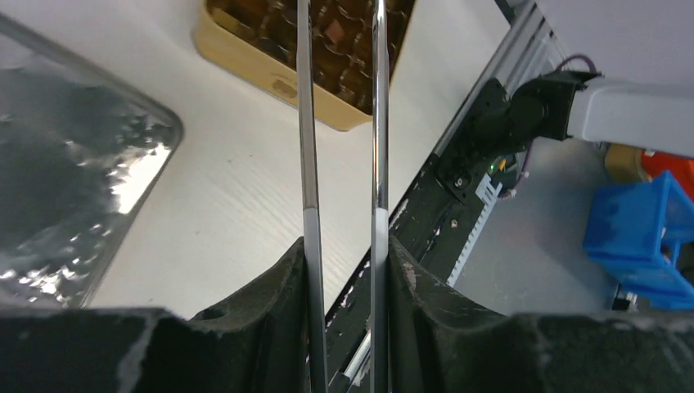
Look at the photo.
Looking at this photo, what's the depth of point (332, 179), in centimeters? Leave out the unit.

37.8

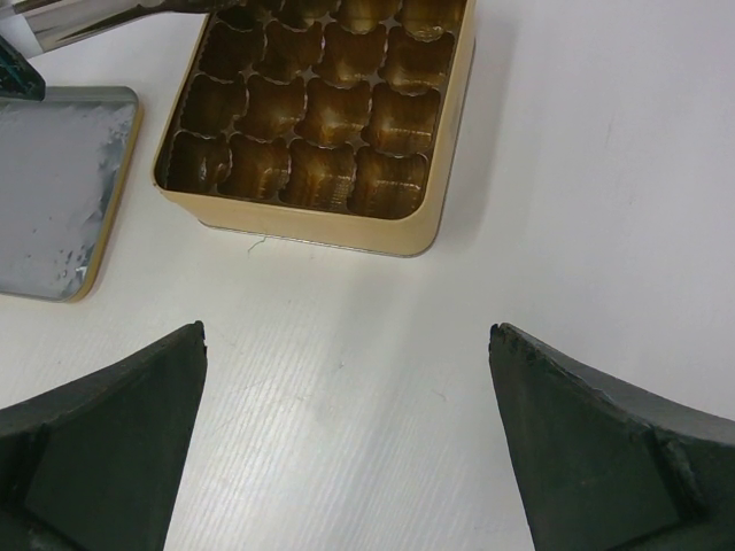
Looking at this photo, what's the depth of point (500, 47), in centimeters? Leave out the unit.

35.4

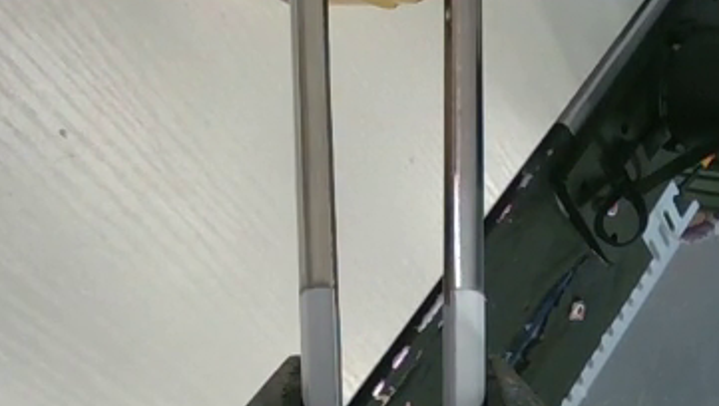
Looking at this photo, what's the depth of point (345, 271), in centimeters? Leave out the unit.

34.5

